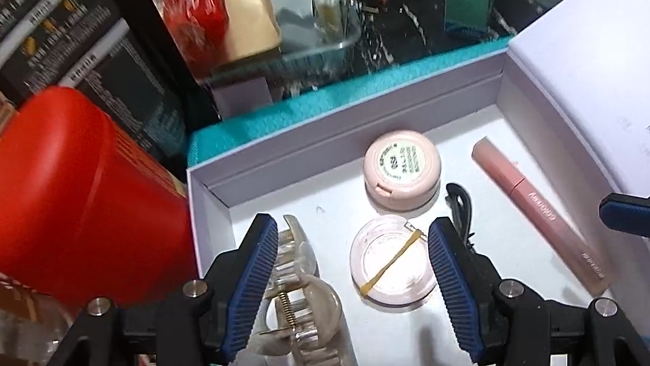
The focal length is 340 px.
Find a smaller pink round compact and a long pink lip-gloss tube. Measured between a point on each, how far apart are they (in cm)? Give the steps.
Smaller pink round compact: pixel (401, 164), depth ≈ 20.8 cm
Long pink lip-gloss tube: pixel (574, 252), depth ≈ 16.8 cm
Difference across the image ≈ 12.0 cm
Depth difference = 20.8 - 16.8 = 4.0 cm
Total distance = √(difference across the image² + depth difference²) = √(12.0² + 4.0²) = 12.6 cm
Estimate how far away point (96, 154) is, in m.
0.116
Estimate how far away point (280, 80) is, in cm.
27.8
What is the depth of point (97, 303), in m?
0.061
